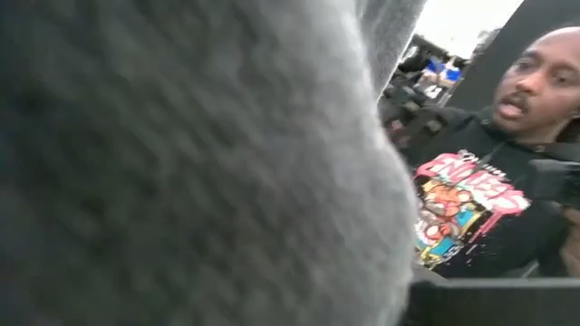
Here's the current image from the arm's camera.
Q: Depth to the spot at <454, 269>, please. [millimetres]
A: approximately 541 millimeters
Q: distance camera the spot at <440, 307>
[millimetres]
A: approximately 35 millimeters
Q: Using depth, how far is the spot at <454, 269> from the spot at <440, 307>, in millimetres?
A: approximately 605 millimeters
